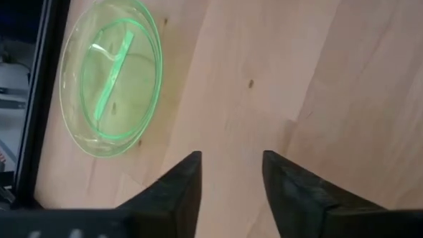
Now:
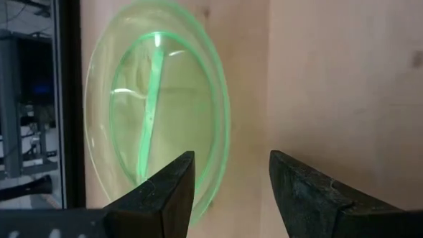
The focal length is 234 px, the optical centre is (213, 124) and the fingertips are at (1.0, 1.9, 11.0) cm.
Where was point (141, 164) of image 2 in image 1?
[98, 110]
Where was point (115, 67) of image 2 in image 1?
[95, 33]
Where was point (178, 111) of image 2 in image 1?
[134, 78]
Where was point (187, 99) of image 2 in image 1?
[141, 71]
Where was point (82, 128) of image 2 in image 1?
[56, 71]
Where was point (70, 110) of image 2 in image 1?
[48, 55]
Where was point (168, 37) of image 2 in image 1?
[137, 27]
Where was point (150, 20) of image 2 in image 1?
[127, 12]
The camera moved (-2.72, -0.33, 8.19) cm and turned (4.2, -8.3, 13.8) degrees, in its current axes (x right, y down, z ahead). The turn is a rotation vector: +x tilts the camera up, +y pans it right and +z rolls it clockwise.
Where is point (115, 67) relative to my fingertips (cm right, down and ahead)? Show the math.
In image 1: (95, 33)
Lens distortion: small
Without the rotation = (95, 33) rotated by (-4.2, 8.3, -13.8) degrees = (122, 81)
Shift in y = 81 - 67 = 14 px
Pixels from centre = 81 - 124 = -43 px
Depth = (focal length · move down - pixels from centre · move ahead) / shift = (234 · (-0.33) - (-43) · 8.19) / 14 = (-77.22 - (-352.17)) / 14 = 274.95 / 14 = 19.6 cm
Right of the camera ≈ -8.3 cm
Down from the camera ≈ -4.9 cm
Offset = (right, down, depth) - fingertips = (-8.3, -4.9, 19.6) - (1.0, 1.9, 11.0) = (-9.3, -6.8, 8.6) cm
Between the fingers? no
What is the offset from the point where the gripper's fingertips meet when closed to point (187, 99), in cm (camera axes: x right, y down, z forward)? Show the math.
In image 1: (141, 71)
Lens distortion: small
Without the rotation = (141, 71) rotated by (-4.2, 8.3, -13.8) degrees = (169, 104)
Shift in x = 169 - 187 = -18 px
Pixels from centre = 169 - 213 = -44 px
Depth = (focal length · move right - pixels from centre · move ahead) / shift = (234 · (-2.72) - (-44) · 8.19) / (-18) = (-636.48 - (-360.36)) / (-18) = -276.12 / (-18) = 15.3 cm
Right of the camera = (x - centre x) · depth / focal length = (187 - 213) · 15.3 / 234 = -1.7 cm
Down from the camera = (y - centre y) · depth / focal length = (99 - 124) · 15.3 / 234 = -1.6 cm
Offset = (right, down, depth) - fingertips = (-1.7, -1.6, 15.3) - (1.0, 1.9, 11.0) = (-2.7, -3.5, 4.3) cm
Between the fingers? no
